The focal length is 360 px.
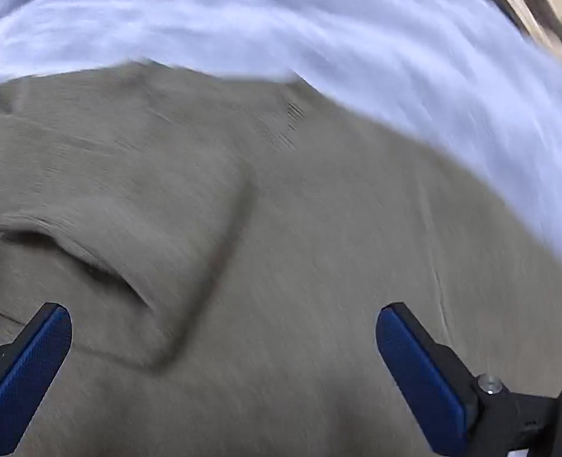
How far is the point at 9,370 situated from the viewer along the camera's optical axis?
67 mm

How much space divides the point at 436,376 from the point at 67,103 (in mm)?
312

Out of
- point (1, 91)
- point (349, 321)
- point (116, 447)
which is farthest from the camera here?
point (1, 91)

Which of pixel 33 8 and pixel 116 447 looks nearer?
pixel 116 447

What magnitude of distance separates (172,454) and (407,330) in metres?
0.135

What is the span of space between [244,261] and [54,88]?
0.749ft

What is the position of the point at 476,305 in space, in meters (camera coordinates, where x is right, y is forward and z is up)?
(0.130, 0.211, -0.051)

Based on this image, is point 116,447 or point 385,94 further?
point 385,94

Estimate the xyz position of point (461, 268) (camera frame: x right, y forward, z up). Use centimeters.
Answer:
(12.1, 22.1, -2.8)

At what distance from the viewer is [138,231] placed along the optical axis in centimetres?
21.4

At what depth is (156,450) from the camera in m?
0.155

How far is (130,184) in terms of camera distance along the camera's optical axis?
22.9cm

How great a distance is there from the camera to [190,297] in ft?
0.645

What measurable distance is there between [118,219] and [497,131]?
30.4 centimetres

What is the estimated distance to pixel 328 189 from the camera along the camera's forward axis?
23.7cm

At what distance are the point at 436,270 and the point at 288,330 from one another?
0.103m

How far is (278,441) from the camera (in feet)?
0.545

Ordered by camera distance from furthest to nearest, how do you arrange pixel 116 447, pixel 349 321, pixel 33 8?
pixel 33 8 > pixel 349 321 > pixel 116 447

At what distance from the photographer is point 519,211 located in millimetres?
243

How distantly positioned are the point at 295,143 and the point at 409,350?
182 mm

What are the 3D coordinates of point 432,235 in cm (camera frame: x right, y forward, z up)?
(10.2, 23.0, -0.6)

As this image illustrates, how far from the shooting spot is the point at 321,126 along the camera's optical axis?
257mm

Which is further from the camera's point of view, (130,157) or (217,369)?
(130,157)
